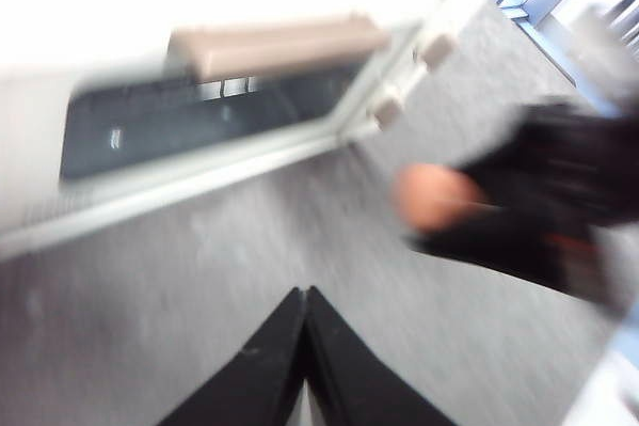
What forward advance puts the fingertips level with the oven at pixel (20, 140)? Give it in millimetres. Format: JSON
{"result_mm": 111}
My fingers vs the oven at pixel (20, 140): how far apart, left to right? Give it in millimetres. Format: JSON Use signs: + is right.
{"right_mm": -132}
